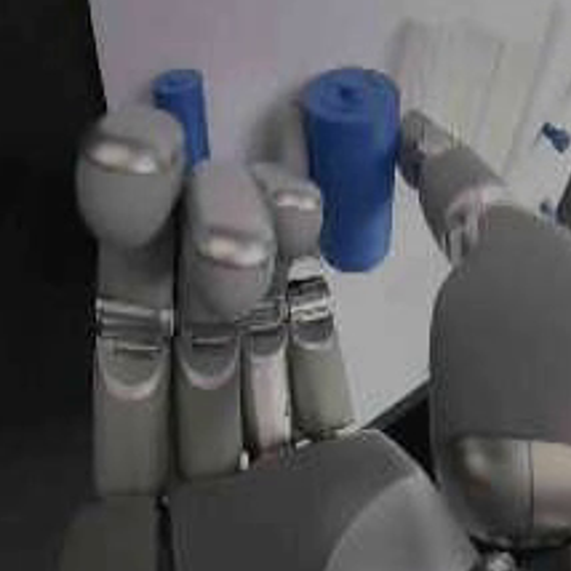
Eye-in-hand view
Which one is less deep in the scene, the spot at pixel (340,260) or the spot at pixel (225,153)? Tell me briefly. Should be the spot at pixel (225,153).
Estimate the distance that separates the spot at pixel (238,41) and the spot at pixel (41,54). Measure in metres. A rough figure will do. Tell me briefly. Looks like 0.06 m.
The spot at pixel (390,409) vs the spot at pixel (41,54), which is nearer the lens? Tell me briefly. The nearer one is the spot at pixel (41,54).
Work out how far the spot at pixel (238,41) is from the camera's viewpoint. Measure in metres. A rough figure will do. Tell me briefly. 0.10 m from the camera.
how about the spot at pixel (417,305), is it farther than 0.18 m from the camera yes
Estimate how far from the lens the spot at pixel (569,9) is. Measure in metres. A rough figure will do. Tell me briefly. About 0.14 m from the camera.
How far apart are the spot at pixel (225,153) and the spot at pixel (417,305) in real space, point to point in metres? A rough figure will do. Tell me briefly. roughly 0.19 m
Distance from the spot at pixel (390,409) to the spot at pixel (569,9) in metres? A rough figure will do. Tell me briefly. ~0.34 m
